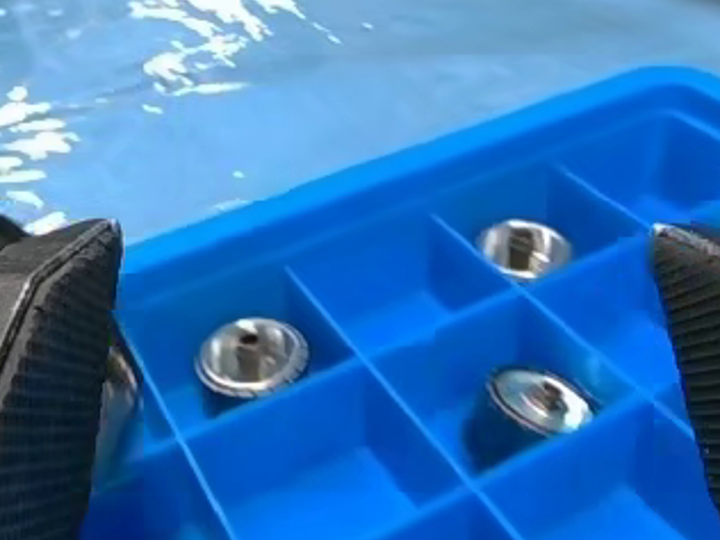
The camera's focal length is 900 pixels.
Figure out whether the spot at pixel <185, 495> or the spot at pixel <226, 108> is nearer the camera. The closer one is the spot at pixel <185, 495>.
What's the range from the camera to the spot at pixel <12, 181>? Maybe 40.1 cm.
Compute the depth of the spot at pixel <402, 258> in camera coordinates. Maybe 29.3 cm.
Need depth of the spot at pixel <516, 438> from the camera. Roughly 24.1 cm.
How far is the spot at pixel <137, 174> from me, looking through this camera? It's roughly 40.1 cm from the lens.
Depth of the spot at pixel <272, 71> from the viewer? The camera is 47.8 cm from the spot at pixel <272, 71>.
